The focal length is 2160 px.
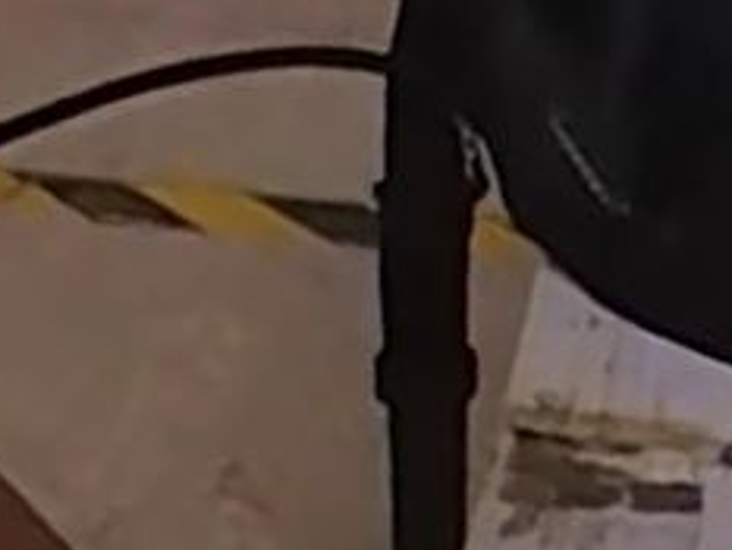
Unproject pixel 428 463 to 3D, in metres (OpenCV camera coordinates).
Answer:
(0.020, 0.058, 0.669)

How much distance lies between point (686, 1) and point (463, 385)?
0.161 m

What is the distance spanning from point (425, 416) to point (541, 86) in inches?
5.40

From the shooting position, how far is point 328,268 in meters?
1.877

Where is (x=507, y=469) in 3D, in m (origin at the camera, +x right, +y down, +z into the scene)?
(0.035, 0.048, 0.540)

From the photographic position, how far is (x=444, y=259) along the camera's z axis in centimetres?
63.0

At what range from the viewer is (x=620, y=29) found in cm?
55.6

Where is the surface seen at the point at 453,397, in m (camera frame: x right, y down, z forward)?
(0.027, 0.037, 0.662)

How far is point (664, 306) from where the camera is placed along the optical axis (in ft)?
1.913

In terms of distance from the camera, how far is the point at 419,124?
596mm

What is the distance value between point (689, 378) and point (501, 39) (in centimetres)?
10.3

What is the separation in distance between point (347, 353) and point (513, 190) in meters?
1.282

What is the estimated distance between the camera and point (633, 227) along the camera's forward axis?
0.579m

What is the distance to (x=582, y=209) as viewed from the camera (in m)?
0.579

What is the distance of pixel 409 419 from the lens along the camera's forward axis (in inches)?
26.43

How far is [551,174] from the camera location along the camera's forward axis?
1.908ft
